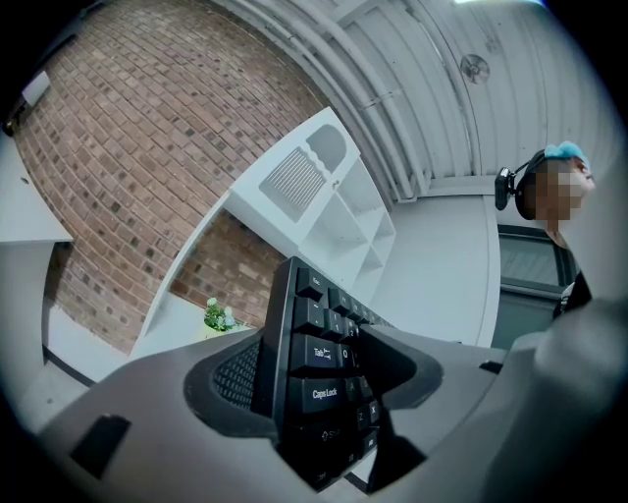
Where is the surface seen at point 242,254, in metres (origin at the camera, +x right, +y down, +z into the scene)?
(-0.359, 0.017, 0.696)

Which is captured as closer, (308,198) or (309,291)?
(309,291)

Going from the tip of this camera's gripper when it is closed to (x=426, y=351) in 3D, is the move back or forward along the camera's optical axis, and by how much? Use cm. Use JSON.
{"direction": "back", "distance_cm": 5.3}

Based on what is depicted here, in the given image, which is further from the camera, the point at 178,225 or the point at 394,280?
the point at 394,280

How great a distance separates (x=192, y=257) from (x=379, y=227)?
1.226 meters

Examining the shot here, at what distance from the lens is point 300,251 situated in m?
0.554

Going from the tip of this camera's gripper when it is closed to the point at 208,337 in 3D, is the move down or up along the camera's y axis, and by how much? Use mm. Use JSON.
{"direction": "down", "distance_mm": 259}

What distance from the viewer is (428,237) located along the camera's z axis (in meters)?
1.246

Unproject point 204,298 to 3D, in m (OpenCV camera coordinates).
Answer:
(-0.520, 0.221, 0.588)

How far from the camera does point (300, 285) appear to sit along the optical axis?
10.8cm

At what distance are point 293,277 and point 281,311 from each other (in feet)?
0.091

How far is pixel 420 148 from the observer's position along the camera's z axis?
3.893 feet

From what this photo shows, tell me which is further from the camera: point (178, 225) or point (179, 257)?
point (178, 225)

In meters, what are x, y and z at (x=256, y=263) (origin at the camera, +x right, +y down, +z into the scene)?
(-0.305, 0.065, 0.745)

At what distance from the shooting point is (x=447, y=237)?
1.117 meters

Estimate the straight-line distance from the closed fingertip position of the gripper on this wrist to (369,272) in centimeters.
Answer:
101.7

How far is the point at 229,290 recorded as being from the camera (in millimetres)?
663

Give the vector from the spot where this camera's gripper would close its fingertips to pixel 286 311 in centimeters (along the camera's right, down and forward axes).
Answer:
(-2.8, -1.2, -1.4)

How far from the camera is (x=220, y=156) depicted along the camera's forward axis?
0.573 metres

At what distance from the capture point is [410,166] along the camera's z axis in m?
1.316

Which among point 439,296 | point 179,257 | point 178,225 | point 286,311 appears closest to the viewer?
point 286,311

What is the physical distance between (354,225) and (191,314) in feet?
2.910

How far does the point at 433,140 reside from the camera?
1.039m

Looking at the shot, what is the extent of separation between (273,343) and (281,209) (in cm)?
45.1

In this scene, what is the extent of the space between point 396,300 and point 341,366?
1273 millimetres

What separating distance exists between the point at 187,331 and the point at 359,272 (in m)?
1.076

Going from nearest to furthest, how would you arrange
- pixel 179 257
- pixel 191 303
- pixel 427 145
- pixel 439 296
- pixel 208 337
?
pixel 179 257, pixel 208 337, pixel 191 303, pixel 439 296, pixel 427 145
